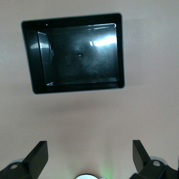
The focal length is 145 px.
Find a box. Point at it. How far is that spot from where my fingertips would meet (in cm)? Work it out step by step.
Where the fingertips would meet: pixel (90, 142), depth ≈ 16.4 cm
Box: pixel (72, 18), depth ≈ 47.1 cm
Forward = object depth - fingertip depth = 47.1 - 16.4 = 30.7 cm
Right of the fingertips ≈ -7.9 cm
Down from the fingertips ≈ -29.4 cm
Straight-line distance = sqrt(forward^2 + right^2 + down^2) = sqrt(30.7^2 + (-7.9)^2 + (-29.4)^2) = 43.2 cm
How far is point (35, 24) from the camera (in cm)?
49.4
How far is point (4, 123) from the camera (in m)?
0.65
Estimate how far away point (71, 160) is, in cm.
68.2
